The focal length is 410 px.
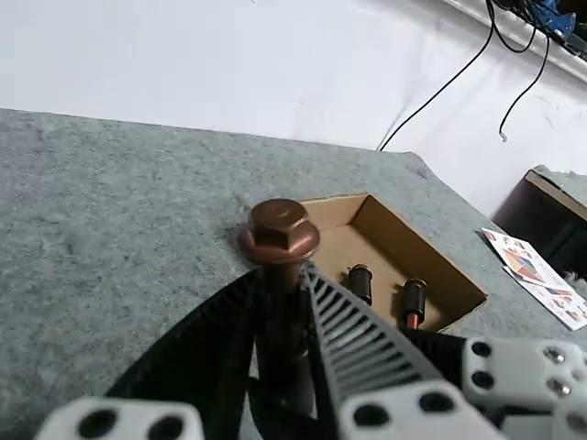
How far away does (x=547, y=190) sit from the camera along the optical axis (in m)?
1.006

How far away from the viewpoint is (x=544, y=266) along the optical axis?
1.900ft

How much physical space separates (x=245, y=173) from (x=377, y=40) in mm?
256

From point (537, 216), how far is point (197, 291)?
1094mm

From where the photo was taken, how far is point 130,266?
28.1cm

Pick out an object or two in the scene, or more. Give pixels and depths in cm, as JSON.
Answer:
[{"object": "bolt", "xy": [280, 230], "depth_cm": 9.8}]

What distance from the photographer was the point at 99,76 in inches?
15.20

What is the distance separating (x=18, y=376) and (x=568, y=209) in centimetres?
116.9

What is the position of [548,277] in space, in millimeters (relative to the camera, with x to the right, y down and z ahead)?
(340, 78, 555)

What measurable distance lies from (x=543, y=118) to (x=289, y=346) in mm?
956

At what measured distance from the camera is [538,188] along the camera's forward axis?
1.061 meters

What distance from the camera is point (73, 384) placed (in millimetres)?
203

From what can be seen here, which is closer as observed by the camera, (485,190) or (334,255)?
(334,255)

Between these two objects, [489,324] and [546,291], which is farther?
[546,291]

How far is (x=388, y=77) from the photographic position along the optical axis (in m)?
0.592

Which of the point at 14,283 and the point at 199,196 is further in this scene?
the point at 199,196

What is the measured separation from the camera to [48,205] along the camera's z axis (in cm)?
29.7

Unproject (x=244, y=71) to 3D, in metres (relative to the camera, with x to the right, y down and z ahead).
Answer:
(-0.056, -0.166, 0.465)
